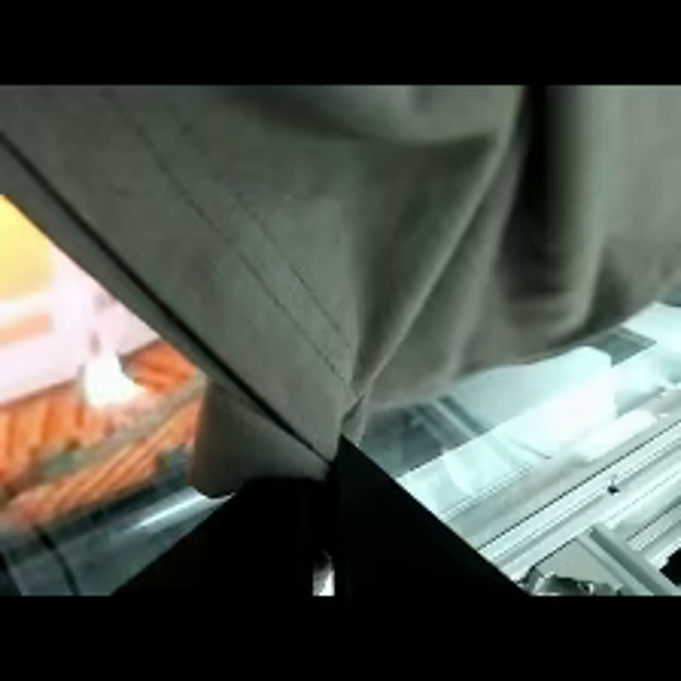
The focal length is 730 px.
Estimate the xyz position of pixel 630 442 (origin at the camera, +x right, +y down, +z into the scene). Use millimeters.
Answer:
(159, 46, 371)

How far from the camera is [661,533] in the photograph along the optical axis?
0.498m

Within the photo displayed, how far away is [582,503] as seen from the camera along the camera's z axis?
360 millimetres

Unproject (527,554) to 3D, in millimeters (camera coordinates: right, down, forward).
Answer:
(98, 94, 339)

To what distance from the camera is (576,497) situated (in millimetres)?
358

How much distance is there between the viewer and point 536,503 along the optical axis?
34.8cm

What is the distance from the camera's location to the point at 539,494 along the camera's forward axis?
0.341 metres

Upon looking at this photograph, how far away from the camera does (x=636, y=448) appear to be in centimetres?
37.7

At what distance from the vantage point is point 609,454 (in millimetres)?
365

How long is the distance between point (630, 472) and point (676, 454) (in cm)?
3.9

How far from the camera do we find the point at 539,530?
345mm

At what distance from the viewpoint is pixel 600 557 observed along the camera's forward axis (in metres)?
0.337

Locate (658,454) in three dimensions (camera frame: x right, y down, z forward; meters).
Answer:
(0.182, 0.055, 0.390)
